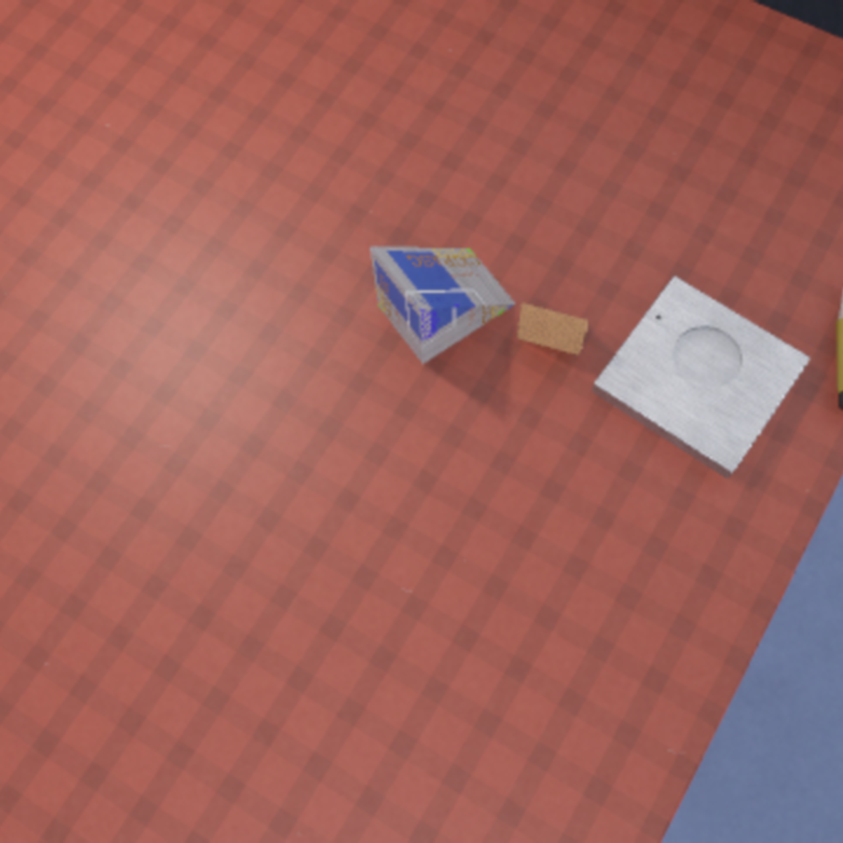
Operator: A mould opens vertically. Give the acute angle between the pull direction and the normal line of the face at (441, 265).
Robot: 46°
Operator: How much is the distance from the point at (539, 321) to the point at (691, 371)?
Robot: 104 millimeters
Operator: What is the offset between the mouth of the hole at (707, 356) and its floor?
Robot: 5 millimeters
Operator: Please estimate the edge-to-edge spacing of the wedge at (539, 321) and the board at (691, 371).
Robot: 21 millimeters
